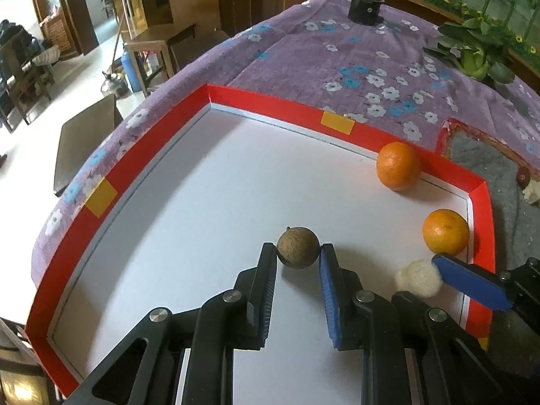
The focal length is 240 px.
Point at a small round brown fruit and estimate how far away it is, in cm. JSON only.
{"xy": [298, 247], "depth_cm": 11.1}
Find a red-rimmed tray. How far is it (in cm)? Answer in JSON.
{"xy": [284, 107], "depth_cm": 18.6}
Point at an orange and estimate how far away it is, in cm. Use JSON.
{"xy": [445, 231], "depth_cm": 12.6}
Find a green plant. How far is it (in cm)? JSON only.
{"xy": [472, 52], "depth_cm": 28.0}
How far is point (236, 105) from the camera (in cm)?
20.2
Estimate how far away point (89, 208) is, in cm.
11.8
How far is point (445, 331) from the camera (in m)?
0.057
